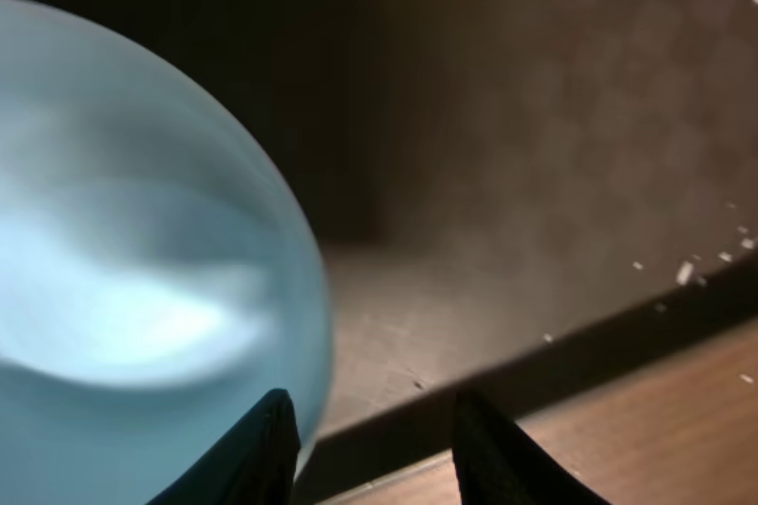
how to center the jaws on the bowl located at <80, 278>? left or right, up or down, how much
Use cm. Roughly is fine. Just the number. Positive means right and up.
[-8, +1]
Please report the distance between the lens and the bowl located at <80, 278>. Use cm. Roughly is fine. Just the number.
13
